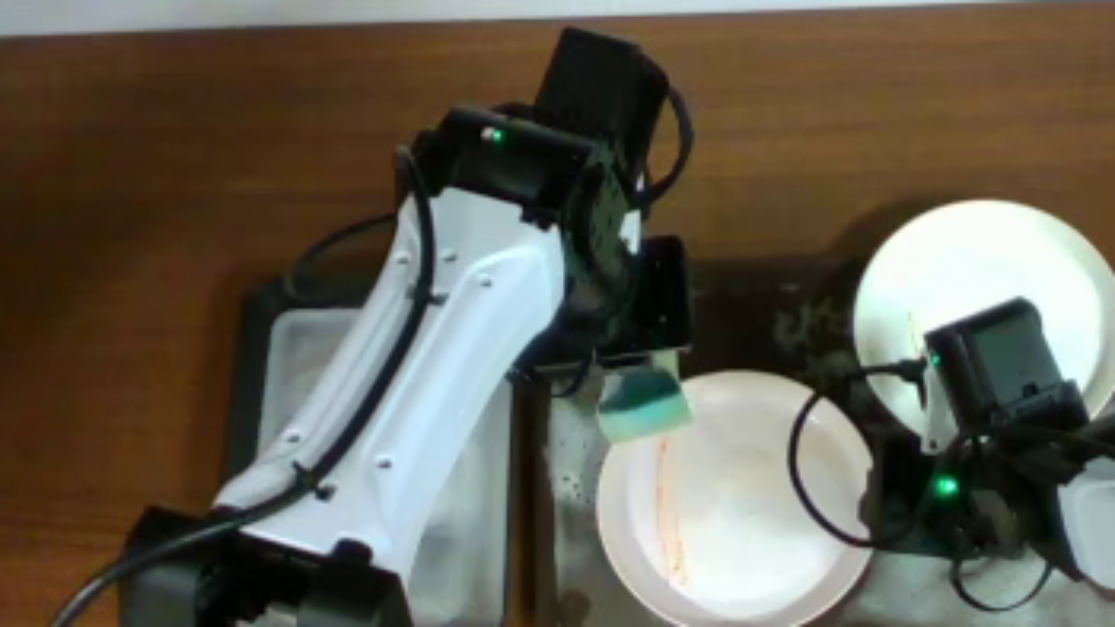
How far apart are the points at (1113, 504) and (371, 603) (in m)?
0.324
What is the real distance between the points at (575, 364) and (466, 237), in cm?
21.2
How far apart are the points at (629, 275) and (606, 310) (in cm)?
2.4
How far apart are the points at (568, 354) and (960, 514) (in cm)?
23.3
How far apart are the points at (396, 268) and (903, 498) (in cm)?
36.6
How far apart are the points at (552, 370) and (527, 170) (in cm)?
20.3
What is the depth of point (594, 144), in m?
0.617
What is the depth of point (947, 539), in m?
0.840
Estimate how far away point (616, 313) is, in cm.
74.9
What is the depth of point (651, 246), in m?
0.789
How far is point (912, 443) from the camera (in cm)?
84.8
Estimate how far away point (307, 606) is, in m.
0.473
